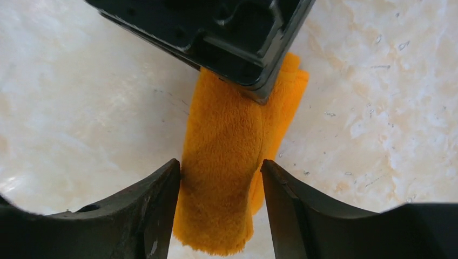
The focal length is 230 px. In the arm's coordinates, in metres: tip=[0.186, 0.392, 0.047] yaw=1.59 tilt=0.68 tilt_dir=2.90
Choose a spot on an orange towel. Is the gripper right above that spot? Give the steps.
Orange towel: at (237, 128)
Going straight down, the gripper lands at: (223, 163)
Error right in the image ≈ 0.004 m
Error up in the image ≈ 0.026 m
Image right, in the arm's axes = (cos(yaw), sin(yaw)) = (cos(1.59), sin(1.59)) = (-0.019, 1.000)
Image up, in the arm's axes = (-sin(yaw), cos(yaw)) = (-1.000, -0.019)
Move = error right * image right + error up * image up = 0.004 * (-0.019, 1.000) + 0.026 * (-1.000, -0.019) = (-0.026, 0.004) m
New position = tip + move = (0.186, 0.392) + (-0.026, 0.004) = (0.160, 0.396) m
Length of the move = sqrt((-0.026)^2 + 0.004^2) = 0.026 m
Lined up (within 0.02 m)? 0.026 >= 0.02, so no
